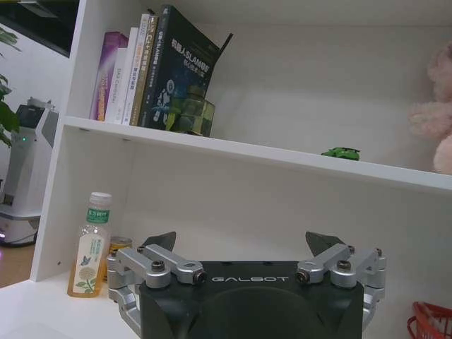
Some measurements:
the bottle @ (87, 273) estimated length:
8.1 in
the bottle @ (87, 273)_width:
2.1 in
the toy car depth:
17.0 in
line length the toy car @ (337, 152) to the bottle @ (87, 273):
20.0 in
